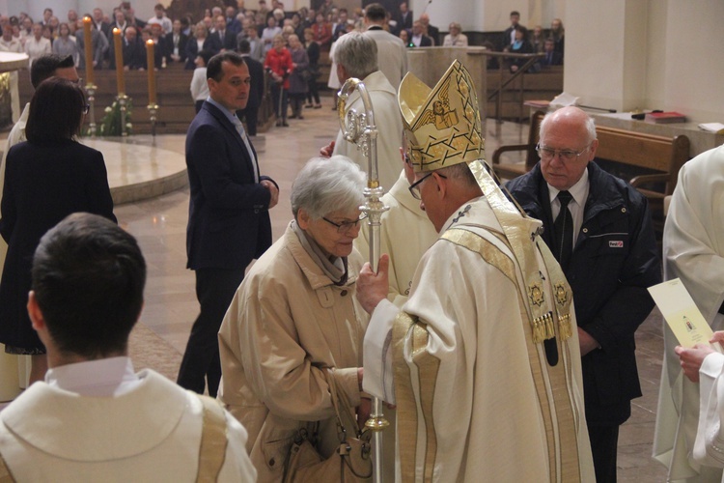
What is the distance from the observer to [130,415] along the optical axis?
1515 millimetres

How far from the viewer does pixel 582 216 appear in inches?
128

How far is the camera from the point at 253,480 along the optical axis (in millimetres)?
1713

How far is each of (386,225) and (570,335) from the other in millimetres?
897

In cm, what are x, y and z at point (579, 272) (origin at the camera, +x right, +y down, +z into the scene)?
(70, 10, 319)

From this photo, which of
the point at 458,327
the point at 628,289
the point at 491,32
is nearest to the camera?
the point at 458,327

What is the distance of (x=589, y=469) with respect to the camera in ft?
8.71

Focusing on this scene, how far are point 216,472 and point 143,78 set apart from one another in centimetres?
1569

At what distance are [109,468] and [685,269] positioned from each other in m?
2.36

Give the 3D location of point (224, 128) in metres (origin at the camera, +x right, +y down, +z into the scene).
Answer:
(-0.59, -0.48, 4.23)

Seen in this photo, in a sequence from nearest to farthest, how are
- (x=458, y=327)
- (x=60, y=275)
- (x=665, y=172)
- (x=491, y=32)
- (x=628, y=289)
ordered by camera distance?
(x=60, y=275) → (x=458, y=327) → (x=628, y=289) → (x=665, y=172) → (x=491, y=32)

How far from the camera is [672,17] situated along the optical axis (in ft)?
25.0

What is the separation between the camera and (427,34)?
18812 millimetres

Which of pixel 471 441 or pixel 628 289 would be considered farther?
pixel 628 289

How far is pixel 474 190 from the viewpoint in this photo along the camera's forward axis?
2.55 m

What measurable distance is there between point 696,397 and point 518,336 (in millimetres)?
1215

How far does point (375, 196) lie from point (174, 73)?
1459 centimetres

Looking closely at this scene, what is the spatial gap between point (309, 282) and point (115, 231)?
1.22 meters

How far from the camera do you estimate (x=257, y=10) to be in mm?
25188

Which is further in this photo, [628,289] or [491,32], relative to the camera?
[491,32]

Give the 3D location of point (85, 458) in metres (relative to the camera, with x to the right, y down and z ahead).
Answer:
(-0.42, 0.33, 1.49)

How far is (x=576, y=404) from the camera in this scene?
260 centimetres

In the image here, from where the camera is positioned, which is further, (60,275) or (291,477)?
(291,477)
